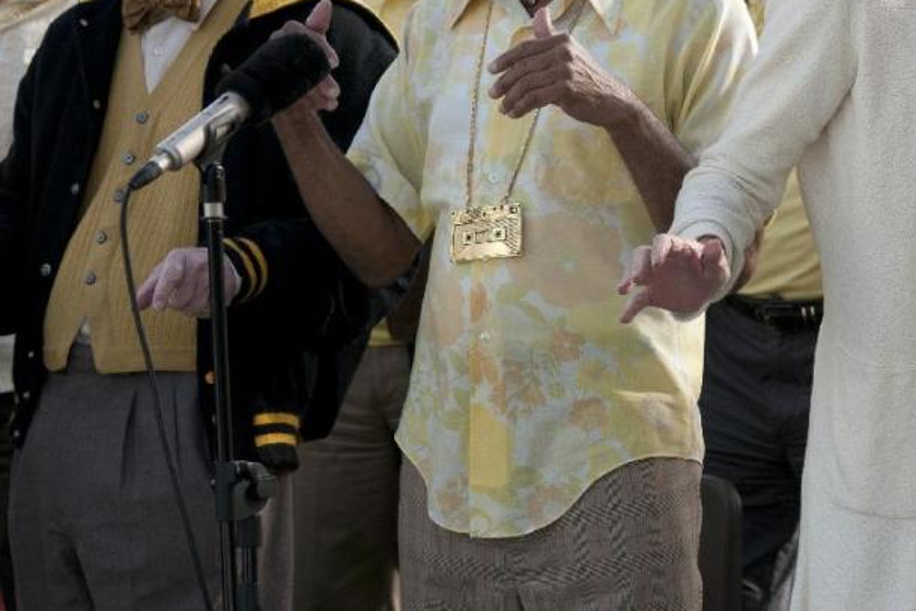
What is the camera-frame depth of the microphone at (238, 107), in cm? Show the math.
Opposite edges: (131, 191), (312, 35)
True span across the line of sight ≈ 43.4 cm
Span in pixels = √((312 - 131)² + (191 - 35)²) = 239 px
Focal length ≈ 4600 px
Distance from the camera = focal length · true span / span in pixels = 4600 · 43.4 / 239 = 835.3 cm
